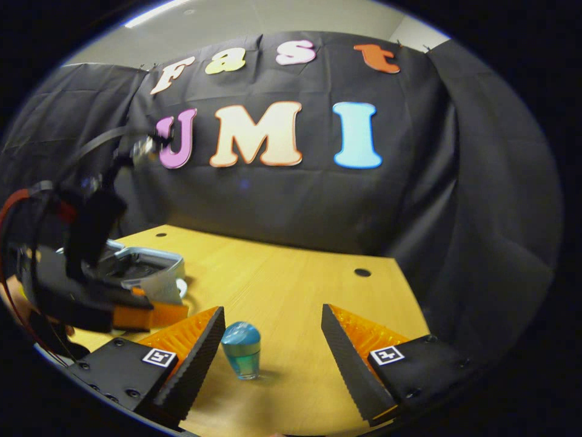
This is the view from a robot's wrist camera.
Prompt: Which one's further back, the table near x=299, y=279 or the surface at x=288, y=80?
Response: the surface at x=288, y=80

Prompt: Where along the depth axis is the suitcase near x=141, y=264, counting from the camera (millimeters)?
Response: 439 mm

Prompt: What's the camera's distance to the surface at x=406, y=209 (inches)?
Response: 26.9 in

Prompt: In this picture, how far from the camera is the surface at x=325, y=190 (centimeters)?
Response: 70.9 cm

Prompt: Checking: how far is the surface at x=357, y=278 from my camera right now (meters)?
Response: 0.556 m

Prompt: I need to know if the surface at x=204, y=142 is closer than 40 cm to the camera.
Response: no

